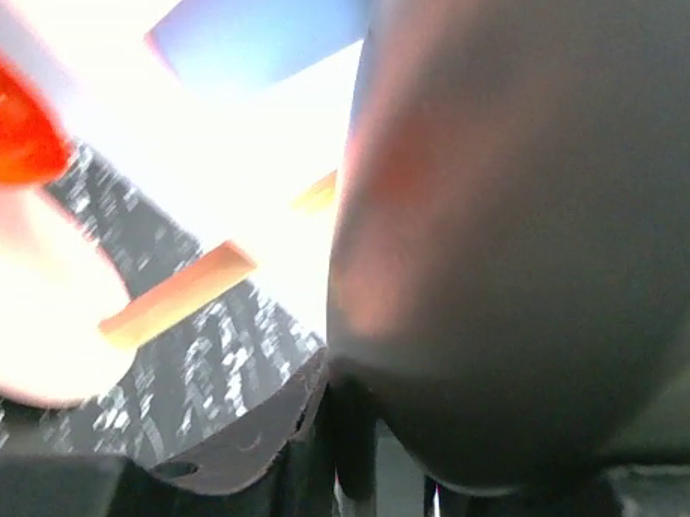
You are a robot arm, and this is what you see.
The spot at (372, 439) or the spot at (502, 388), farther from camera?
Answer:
The spot at (372, 439).
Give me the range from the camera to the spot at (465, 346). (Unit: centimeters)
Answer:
About 6.5 centimeters.
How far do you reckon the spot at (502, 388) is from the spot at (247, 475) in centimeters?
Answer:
About 3.2 centimeters.
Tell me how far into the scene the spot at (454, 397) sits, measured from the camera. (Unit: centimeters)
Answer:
About 6.8 centimeters.
